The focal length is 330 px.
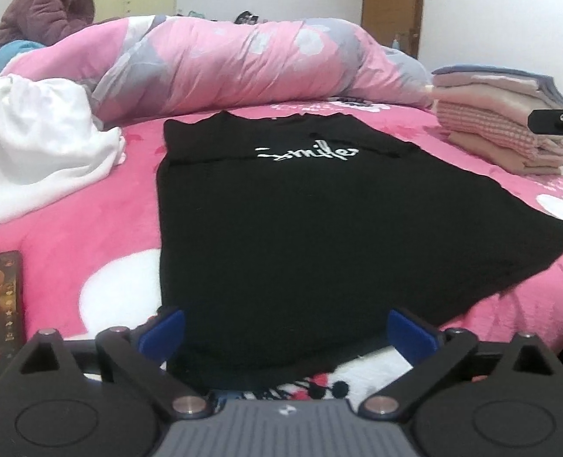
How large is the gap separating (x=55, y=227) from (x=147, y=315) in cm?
16.7

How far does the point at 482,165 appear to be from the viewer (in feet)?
1.780

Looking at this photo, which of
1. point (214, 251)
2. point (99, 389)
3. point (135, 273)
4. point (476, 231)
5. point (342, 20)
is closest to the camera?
point (99, 389)

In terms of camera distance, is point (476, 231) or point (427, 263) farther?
point (476, 231)

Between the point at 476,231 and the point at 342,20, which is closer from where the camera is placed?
the point at 476,231

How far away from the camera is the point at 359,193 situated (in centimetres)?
35.8

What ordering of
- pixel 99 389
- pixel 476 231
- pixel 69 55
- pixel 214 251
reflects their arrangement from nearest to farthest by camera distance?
pixel 99 389 < pixel 214 251 < pixel 476 231 < pixel 69 55

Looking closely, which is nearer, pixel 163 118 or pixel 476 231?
pixel 476 231

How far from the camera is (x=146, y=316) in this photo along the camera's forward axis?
187 mm

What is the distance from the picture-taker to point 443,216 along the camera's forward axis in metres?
0.318

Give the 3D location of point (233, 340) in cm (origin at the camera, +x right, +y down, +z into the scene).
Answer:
(-2.7, 6.3, 17.4)

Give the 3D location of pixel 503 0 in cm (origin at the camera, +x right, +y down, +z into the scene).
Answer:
(118.3, -123.5, 109.6)

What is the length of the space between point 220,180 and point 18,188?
0.870 ft

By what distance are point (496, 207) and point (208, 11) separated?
2.579m

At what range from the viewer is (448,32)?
1.586 metres

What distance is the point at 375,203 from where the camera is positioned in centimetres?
33.5

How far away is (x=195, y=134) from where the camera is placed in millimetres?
521

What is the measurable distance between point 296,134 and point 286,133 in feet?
0.054

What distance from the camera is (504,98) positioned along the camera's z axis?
48.4 cm

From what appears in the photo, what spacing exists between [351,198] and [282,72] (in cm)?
55.0

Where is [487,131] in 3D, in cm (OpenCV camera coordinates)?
(42.8, -20.4, 55.7)

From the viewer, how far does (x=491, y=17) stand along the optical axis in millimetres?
1226

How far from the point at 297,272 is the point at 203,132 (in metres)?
0.386
